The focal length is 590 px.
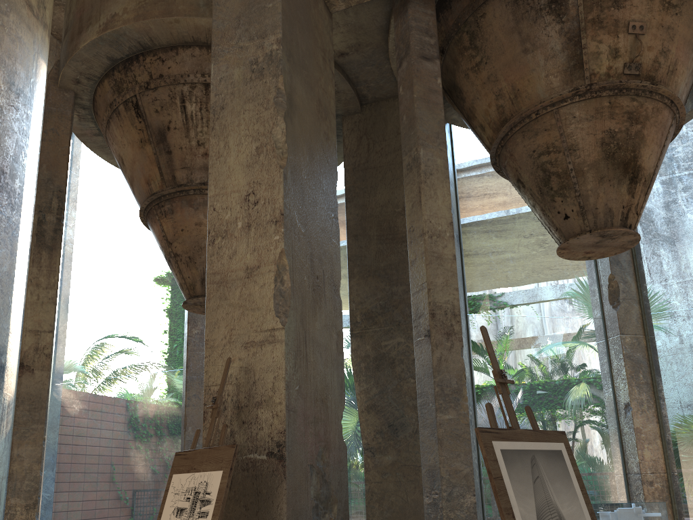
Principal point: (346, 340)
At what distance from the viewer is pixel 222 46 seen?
469 centimetres

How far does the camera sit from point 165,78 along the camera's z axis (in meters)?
7.02

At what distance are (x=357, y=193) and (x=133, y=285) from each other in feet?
56.6

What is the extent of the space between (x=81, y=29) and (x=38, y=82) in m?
5.07

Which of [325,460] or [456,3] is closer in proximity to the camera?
[325,460]

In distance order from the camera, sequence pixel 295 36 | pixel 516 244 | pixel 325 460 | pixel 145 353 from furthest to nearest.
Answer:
pixel 516 244
pixel 145 353
pixel 295 36
pixel 325 460

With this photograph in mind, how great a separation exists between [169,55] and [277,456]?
5422mm

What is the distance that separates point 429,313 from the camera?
16.8 ft

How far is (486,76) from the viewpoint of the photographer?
20.5 ft

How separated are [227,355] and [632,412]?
617cm

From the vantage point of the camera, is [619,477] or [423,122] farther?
[619,477]

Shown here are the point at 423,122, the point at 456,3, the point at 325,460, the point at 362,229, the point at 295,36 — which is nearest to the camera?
the point at 325,460

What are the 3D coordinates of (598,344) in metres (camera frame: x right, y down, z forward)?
(15.57, 0.24, 36.74)

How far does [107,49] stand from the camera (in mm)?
6945

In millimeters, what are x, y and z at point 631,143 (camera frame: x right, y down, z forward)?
(2778, -1914, 5792)

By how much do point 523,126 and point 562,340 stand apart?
145ft

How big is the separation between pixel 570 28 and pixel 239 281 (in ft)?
13.4

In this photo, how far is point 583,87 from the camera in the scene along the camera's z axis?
225 inches

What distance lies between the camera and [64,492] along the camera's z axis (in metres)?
31.4

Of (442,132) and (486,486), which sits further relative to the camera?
(486,486)

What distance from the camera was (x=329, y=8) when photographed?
18.5ft

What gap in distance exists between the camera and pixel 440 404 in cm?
492

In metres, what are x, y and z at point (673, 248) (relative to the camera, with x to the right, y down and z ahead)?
(23.81, -6.71, 43.27)
